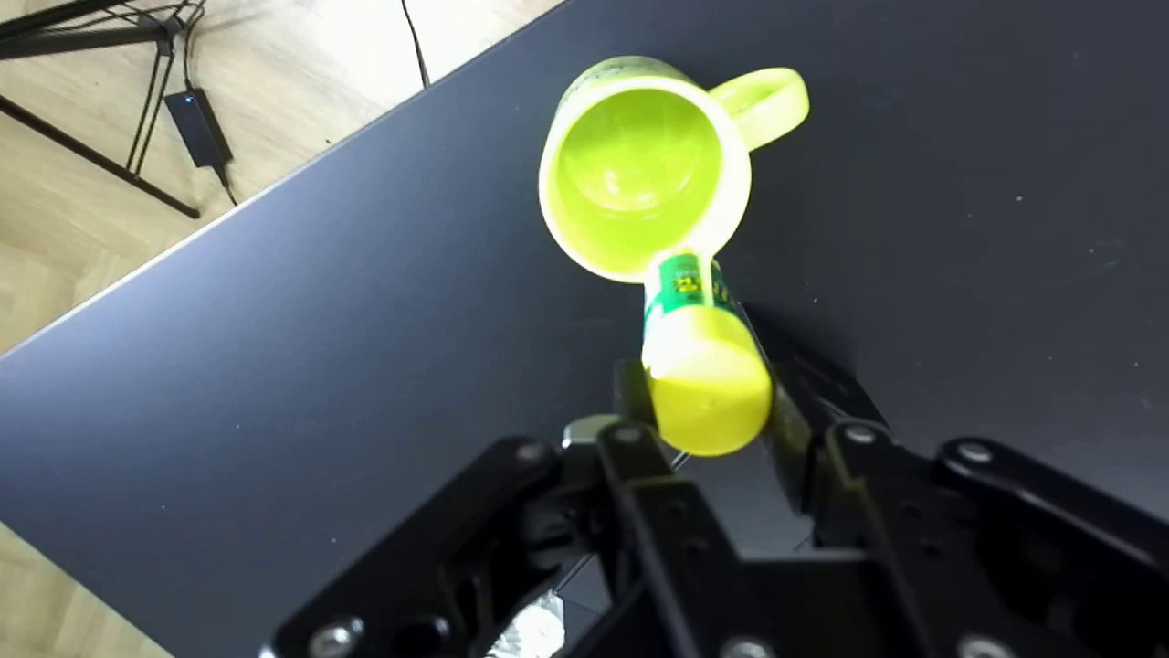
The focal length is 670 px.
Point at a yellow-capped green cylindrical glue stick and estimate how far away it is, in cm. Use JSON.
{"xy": [708, 376], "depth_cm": 15.6}
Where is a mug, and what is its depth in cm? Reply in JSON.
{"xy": [651, 143], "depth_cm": 34.0}
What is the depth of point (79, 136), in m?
1.112
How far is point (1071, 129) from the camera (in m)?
0.358
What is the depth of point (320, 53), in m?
1.051
